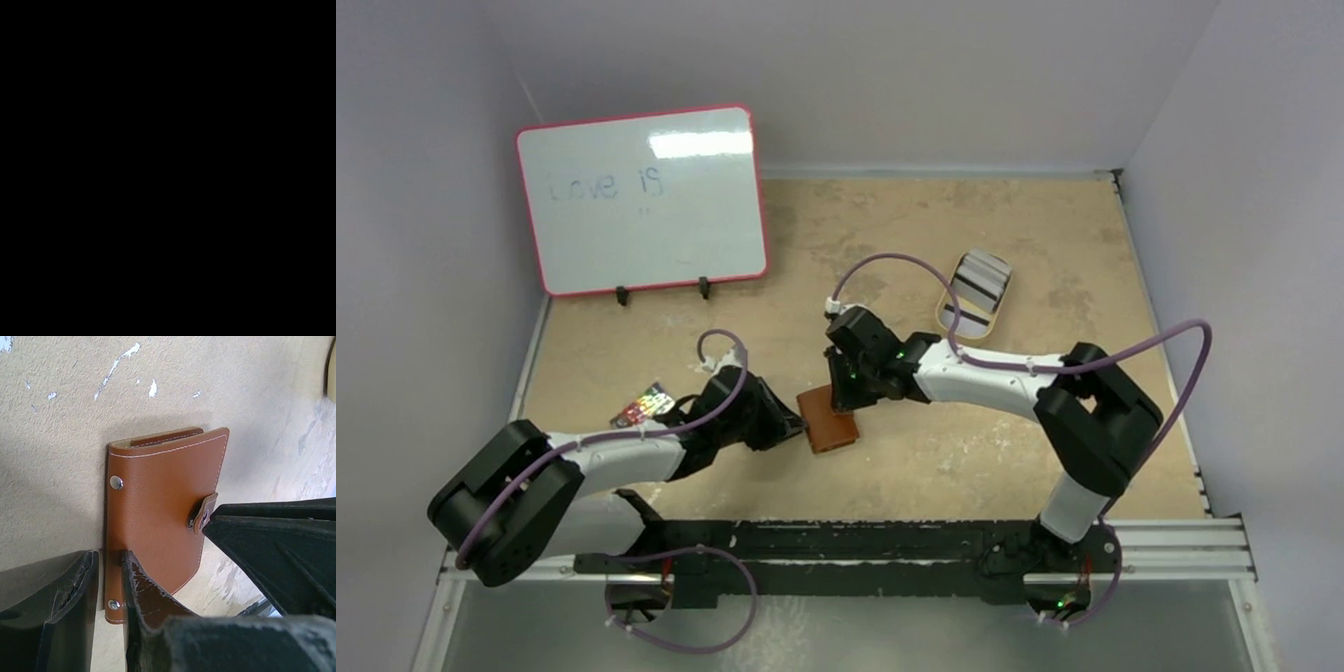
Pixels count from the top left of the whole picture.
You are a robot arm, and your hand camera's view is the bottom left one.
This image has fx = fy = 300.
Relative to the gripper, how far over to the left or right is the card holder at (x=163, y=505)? right: 2.8 centimetres
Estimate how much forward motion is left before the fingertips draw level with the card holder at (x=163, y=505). 2.5 centimetres
